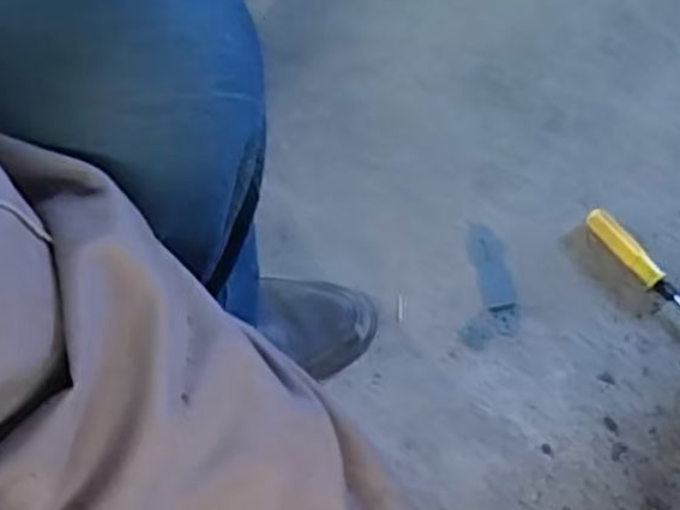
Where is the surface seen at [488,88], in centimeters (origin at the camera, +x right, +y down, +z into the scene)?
(16.4, -18.4, 88.6)

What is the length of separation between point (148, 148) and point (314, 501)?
16.9cm

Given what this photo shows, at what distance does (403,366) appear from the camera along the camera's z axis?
743 mm

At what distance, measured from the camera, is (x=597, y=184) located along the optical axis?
832 millimetres

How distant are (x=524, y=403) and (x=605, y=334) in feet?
0.35

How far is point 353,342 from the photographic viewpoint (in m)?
0.73

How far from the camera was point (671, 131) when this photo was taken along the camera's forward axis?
857 millimetres

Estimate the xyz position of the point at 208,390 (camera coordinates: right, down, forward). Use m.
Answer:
(-0.050, 0.052, 0.305)

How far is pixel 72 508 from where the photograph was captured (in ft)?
0.94

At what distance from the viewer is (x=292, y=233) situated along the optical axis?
31.76 inches

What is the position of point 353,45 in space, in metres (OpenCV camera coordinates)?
(0.015, -0.241, 0.922)

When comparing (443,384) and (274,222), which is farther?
(274,222)

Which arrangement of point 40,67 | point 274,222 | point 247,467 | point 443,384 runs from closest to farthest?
point 40,67 → point 247,467 → point 443,384 → point 274,222

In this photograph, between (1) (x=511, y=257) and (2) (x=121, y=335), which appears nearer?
(2) (x=121, y=335)

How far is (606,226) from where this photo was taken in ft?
2.57

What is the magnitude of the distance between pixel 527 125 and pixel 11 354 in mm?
710

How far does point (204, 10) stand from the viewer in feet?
0.99

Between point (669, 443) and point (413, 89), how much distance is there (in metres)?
0.45

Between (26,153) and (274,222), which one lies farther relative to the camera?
(274,222)

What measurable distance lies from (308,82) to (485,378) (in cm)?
38.9

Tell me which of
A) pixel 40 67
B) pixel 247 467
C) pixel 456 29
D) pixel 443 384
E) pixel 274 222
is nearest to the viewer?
pixel 40 67

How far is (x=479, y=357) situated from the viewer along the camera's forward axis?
74.8 centimetres

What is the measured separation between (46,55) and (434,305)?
0.54 metres
